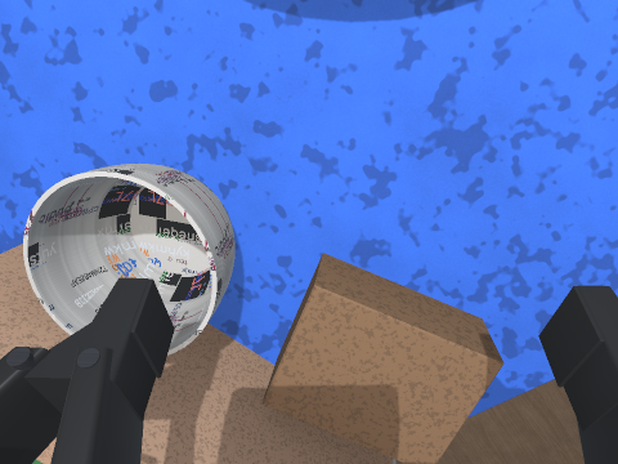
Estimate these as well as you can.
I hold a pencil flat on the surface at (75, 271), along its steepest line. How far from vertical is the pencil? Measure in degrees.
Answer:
6°
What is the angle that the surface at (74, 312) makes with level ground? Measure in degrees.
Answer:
89°
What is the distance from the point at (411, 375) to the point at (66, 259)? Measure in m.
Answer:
0.151m
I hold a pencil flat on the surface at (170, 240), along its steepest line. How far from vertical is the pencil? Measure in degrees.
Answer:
90°
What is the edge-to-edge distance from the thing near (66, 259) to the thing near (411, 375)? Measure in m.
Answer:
0.032m
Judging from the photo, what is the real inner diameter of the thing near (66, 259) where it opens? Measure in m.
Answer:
0.071m
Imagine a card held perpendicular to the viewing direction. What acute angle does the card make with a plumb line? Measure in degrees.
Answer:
70°
